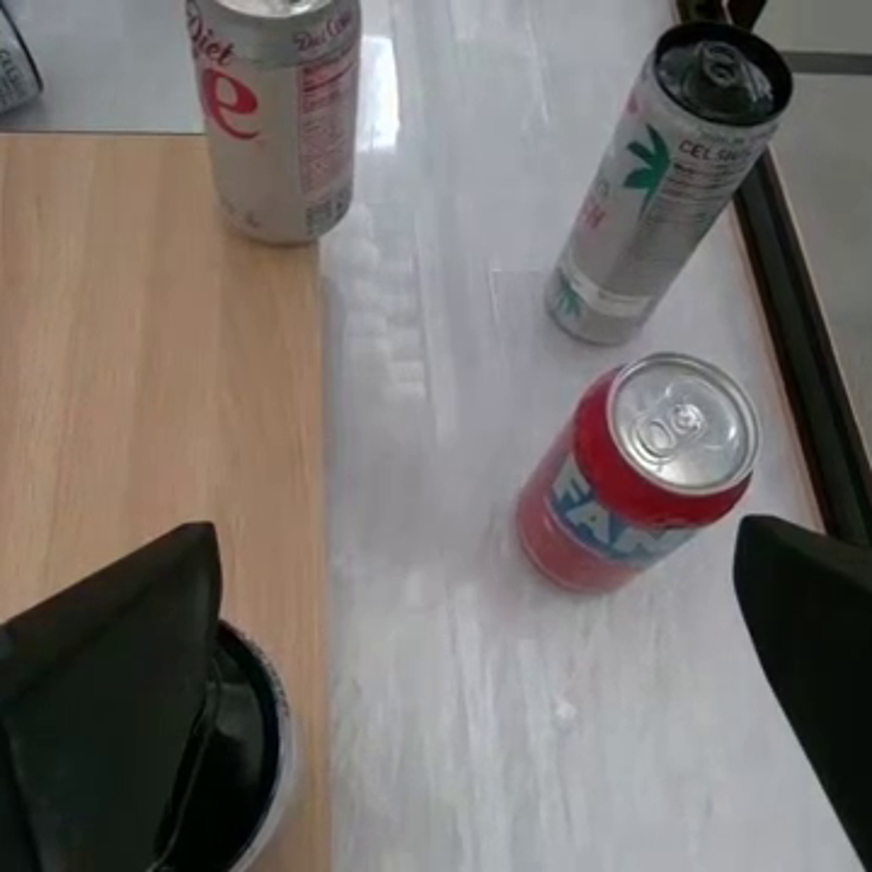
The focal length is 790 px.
Looking at the gripper, is the shelf board seen at (66,412) off to its left or its right?
Left
Along the approach axis, how far is the shelf board seen at (66,412) ahead of the jaws?
About 218 millimeters
